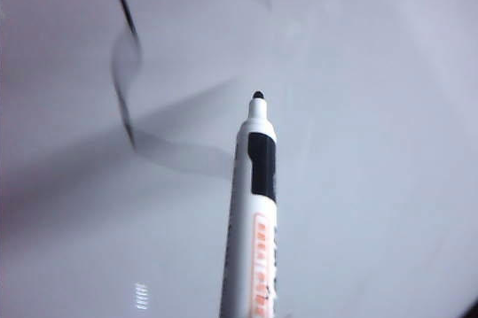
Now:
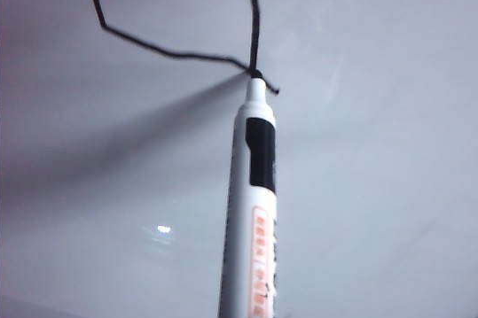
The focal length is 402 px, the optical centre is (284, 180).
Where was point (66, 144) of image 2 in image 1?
[90, 209]
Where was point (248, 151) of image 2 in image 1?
moved
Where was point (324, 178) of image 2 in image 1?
[290, 234]
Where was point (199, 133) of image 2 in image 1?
[195, 201]
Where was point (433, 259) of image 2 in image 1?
[378, 298]
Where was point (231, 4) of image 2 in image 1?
[223, 120]
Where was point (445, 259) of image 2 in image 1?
[388, 298]
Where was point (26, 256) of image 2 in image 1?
[35, 303]
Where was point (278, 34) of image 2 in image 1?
hidden
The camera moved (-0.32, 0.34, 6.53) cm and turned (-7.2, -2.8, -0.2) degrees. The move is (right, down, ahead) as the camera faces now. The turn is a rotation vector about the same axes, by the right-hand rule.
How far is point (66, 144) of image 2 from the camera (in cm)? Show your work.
In image 1: (90, 209)
Lens distortion: small
With the camera's turn undone = (90, 209) rotated by (7.2, 2.8, 0.2) degrees = (114, 158)
Parallax in x = 114 - 66 = 48 px
Pixels from centre = 114 - 284 = -170 px
Depth = (focal length × move right - pixels from centre × move ahead) / parallax = (402 × (-0.32) - (-170) × 6.53) / 48 = (-128.64 - (-1110.1)) / 48 = 981.46 / 48 = 20.4 cm
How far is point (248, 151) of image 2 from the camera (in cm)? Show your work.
In image 1: it moved, so can't triangulate
Depth ≈ 11.1 cm
